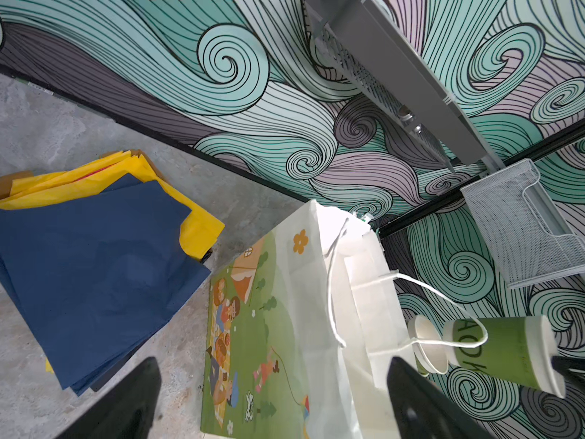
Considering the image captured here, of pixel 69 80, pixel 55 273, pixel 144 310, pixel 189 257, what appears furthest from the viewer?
pixel 69 80

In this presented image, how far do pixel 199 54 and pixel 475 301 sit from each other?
0.907 m

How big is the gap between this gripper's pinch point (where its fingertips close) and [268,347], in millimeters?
197

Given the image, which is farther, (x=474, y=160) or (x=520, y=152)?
(x=520, y=152)

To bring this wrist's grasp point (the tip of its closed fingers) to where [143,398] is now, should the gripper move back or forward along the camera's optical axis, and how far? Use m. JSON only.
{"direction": "back", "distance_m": 0.018}

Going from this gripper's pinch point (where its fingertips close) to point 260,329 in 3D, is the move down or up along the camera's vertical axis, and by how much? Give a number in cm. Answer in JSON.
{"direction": "down", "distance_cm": 6.9}

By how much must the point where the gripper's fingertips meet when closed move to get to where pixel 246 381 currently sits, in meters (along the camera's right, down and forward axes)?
(-0.047, 0.126, 0.192)

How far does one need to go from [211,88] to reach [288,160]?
252 mm

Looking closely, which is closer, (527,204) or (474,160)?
(474,160)

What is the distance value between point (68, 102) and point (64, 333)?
39.6 centimetres

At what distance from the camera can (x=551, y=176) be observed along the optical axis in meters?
0.695

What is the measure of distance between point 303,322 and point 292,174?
51.5 centimetres

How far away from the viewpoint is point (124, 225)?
0.329 metres

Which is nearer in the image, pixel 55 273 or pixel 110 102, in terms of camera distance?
pixel 55 273

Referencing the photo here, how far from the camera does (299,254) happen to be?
264mm

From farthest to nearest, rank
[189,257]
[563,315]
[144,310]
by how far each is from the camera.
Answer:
[563,315], [189,257], [144,310]

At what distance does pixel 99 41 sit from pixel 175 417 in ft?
1.817

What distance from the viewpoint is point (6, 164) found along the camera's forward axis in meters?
0.316

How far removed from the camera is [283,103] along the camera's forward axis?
53.4 centimetres

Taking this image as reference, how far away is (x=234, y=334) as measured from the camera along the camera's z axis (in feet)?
1.089

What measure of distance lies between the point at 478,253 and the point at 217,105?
818 millimetres

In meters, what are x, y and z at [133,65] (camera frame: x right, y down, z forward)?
(-0.285, -0.257, 0.424)

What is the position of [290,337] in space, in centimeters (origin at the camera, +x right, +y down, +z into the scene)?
(-0.3, 11.2, 24.7)

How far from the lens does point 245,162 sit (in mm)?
643

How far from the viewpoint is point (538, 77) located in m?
0.558

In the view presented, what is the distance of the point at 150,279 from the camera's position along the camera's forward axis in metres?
0.323

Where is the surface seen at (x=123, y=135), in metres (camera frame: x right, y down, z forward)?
(-0.326, -0.150, 0.452)
